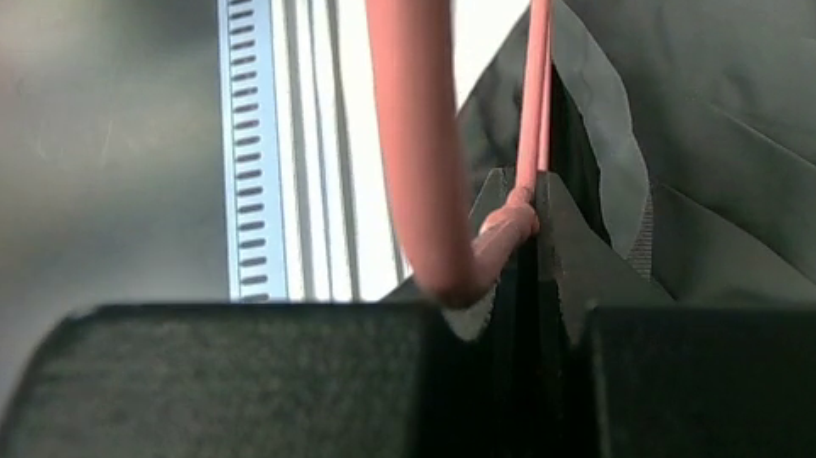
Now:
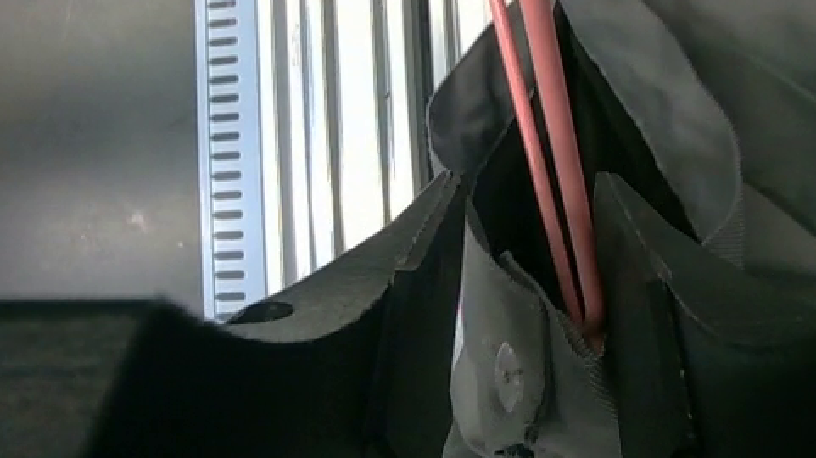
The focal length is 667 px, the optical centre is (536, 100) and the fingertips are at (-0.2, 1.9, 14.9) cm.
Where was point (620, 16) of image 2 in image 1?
[589, 67]
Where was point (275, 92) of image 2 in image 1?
[295, 181]
